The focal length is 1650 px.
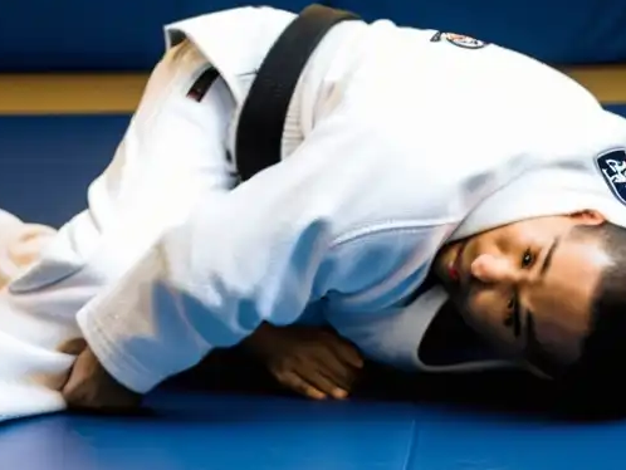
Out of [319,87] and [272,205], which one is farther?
[319,87]

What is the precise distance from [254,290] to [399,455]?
27 centimetres

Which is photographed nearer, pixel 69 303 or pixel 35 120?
pixel 69 303

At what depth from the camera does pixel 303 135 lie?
246 cm

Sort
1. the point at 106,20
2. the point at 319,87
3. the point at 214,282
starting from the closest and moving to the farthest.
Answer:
the point at 214,282
the point at 319,87
the point at 106,20

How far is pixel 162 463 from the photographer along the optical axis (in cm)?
205

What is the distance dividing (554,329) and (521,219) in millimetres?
187

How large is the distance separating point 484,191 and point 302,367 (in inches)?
15.4

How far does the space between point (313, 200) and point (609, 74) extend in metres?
4.05

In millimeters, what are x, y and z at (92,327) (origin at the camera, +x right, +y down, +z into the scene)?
(-286, 120, 2150)

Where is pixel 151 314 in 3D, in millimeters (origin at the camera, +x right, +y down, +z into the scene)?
(-205, 101, 2101)

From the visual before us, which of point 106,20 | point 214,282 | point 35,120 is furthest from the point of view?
point 106,20

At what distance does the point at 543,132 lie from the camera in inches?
88.1

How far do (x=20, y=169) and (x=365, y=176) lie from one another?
2.15 metres

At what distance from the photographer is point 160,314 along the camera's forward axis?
2096 mm

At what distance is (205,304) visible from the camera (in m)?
2.05

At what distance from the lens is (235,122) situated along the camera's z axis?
252cm

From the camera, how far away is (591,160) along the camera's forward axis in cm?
225

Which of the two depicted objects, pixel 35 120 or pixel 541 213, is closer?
pixel 541 213

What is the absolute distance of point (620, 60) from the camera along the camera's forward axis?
6.11m

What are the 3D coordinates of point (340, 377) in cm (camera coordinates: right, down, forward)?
(4, 20, 233)

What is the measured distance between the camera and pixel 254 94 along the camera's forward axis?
98.7 inches

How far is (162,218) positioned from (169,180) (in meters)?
0.10
